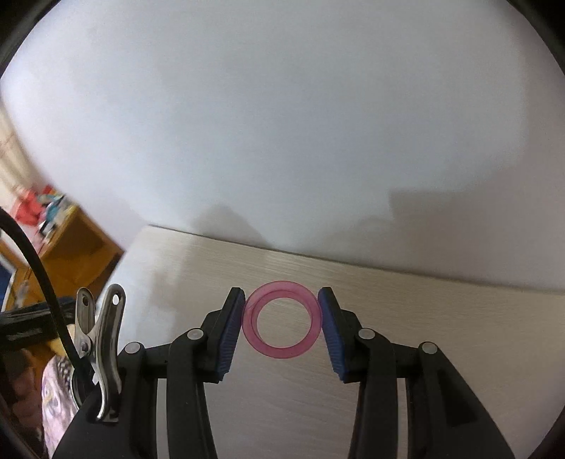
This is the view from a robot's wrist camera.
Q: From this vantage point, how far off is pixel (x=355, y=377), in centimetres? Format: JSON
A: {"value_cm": 6.2}
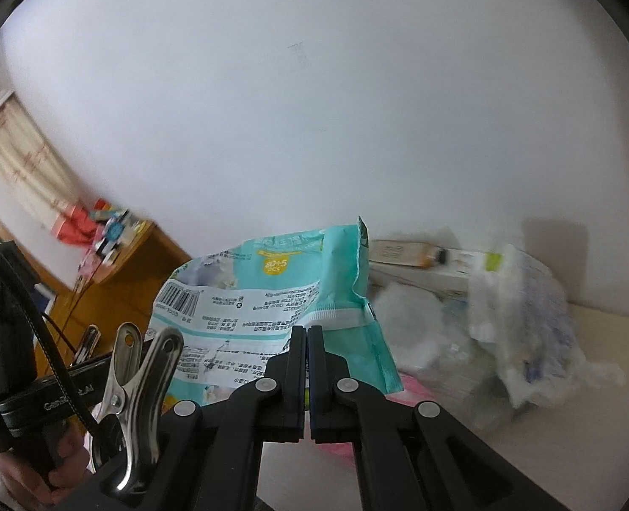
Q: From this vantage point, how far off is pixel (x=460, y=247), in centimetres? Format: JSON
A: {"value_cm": 29.8}
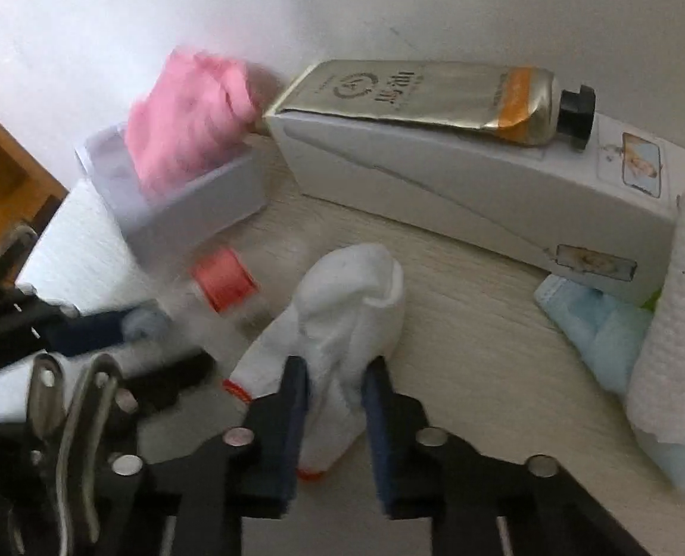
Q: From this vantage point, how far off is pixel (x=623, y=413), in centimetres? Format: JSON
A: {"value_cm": 10.7}
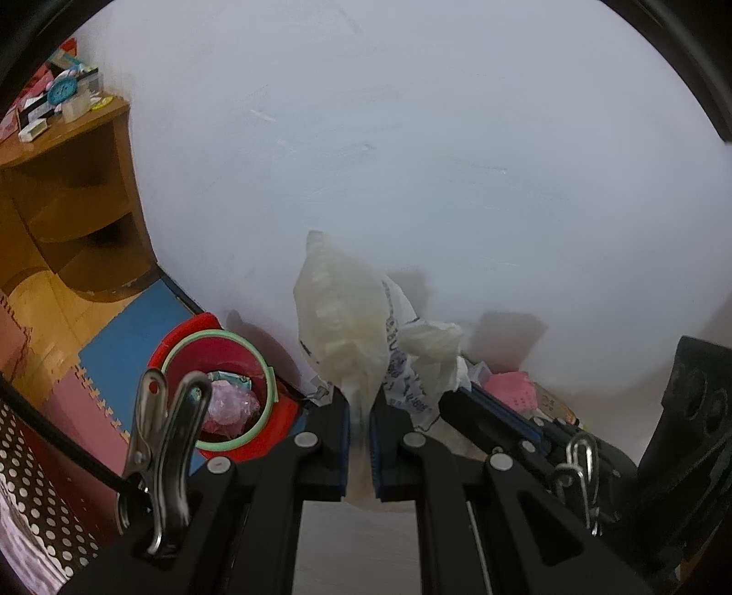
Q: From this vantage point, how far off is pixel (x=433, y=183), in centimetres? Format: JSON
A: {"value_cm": 25.6}
